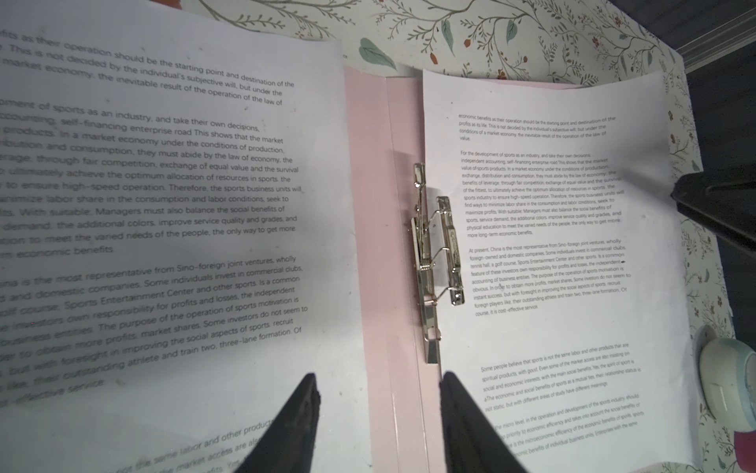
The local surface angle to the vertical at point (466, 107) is 79°.
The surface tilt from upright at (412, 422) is 88°.
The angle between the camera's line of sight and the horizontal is 64°.
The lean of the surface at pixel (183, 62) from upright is 88°.
